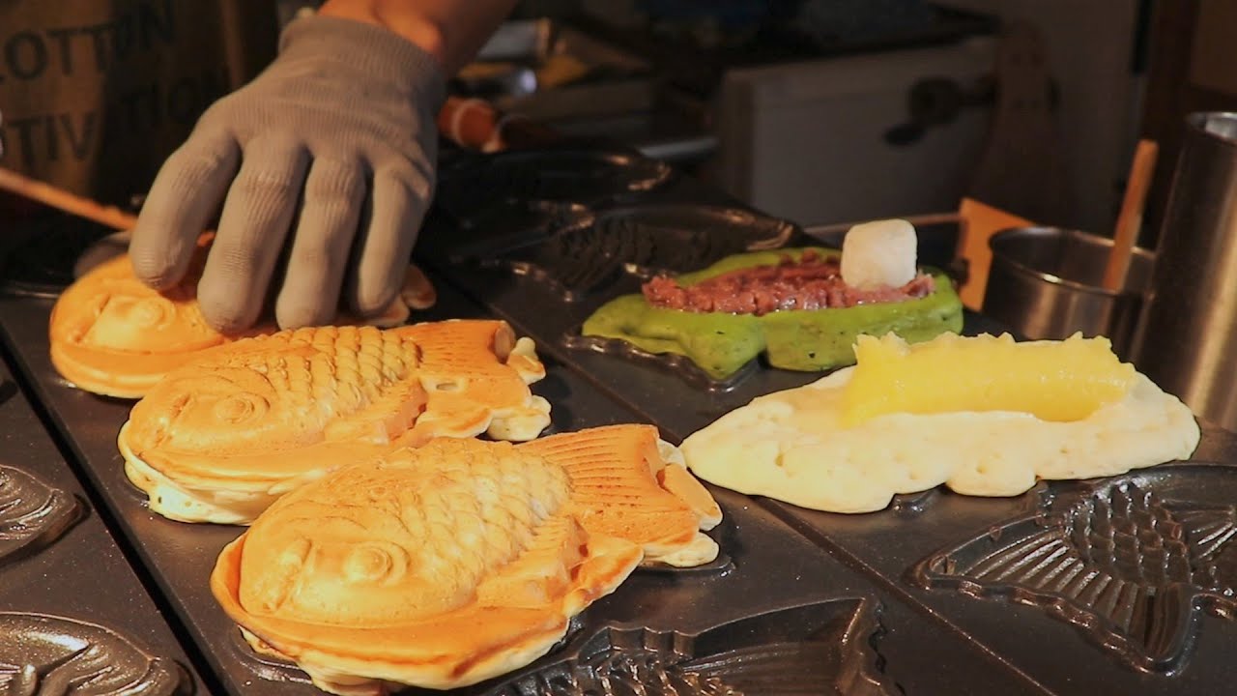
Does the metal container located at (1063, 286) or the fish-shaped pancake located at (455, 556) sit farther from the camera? My answer is the metal container.
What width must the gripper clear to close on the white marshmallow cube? Around 2.7 cm across.
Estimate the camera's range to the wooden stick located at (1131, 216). Maybe 85.8 cm.
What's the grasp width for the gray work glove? Best guess: 9.9 cm.
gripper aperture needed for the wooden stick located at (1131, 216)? 1.0 cm
